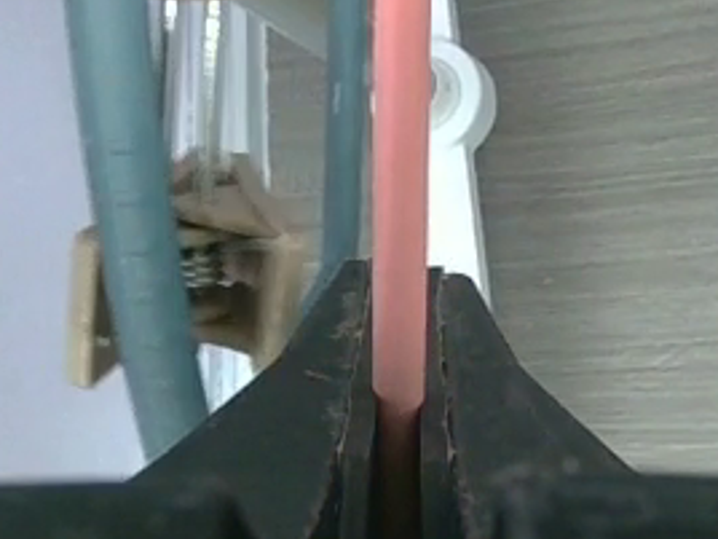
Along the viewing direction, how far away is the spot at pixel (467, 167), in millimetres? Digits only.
559

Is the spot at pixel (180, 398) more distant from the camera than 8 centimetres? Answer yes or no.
yes

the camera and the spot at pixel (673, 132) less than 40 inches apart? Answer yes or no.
yes

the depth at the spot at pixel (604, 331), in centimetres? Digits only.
54.3

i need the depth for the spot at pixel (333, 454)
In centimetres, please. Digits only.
8.7

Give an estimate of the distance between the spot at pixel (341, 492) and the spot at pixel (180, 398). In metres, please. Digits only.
0.065

